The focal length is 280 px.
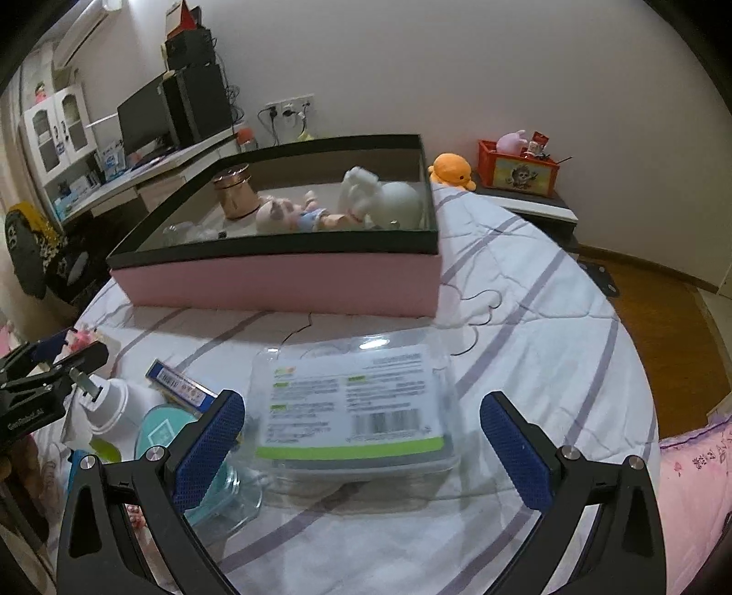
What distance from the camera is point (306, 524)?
9.4 cm

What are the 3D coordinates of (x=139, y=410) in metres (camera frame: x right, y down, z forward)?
(-0.115, 0.050, 0.107)

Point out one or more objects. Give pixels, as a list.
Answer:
- clear plastic labelled package (355,403)

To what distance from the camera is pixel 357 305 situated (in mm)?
165

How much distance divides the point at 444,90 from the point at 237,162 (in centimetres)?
102.7

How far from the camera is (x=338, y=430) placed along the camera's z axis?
9.6 centimetres

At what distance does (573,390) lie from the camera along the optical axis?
0.378 feet

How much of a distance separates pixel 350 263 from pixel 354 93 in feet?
3.938

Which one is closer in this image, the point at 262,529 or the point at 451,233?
the point at 262,529

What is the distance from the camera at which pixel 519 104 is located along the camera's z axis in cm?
79.9

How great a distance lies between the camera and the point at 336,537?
0.293ft

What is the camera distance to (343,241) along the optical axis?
0.137m

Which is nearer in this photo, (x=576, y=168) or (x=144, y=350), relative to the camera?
(x=144, y=350)

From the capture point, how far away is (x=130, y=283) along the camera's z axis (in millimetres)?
187

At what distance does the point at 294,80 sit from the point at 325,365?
4.398ft

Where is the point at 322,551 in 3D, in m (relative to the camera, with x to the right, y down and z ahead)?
(-0.016, 0.098, 0.085)

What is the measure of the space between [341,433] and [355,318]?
0.278 feet

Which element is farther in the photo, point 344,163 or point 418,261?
point 344,163
